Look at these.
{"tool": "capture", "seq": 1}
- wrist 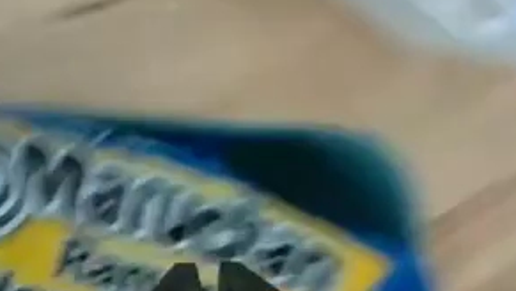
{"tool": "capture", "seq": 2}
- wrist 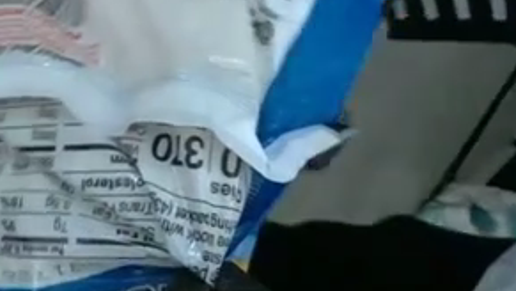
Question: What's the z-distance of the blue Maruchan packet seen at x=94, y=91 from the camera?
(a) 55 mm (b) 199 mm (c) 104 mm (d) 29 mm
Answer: (c) 104 mm

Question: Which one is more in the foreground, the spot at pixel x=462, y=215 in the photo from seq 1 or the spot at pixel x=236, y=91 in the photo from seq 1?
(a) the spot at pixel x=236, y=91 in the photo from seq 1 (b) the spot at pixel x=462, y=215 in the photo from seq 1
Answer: (a) the spot at pixel x=236, y=91 in the photo from seq 1

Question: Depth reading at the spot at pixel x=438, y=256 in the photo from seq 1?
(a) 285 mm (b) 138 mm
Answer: (a) 285 mm

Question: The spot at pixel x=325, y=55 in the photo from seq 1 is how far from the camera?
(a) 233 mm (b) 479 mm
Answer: (a) 233 mm

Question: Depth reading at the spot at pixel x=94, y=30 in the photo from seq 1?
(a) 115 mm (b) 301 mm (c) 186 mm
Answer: (c) 186 mm

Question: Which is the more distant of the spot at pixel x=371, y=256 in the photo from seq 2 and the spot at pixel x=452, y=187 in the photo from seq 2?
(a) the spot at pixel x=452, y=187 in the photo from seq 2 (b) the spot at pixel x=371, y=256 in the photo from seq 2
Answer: (a) the spot at pixel x=452, y=187 in the photo from seq 2

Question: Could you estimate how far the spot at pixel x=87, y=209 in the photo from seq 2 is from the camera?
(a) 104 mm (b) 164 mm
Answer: (a) 104 mm

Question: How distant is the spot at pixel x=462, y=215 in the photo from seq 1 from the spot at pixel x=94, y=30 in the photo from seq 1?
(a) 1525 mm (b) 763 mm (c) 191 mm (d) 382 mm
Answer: (c) 191 mm

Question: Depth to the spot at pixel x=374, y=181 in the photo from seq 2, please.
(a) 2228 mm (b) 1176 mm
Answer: (a) 2228 mm

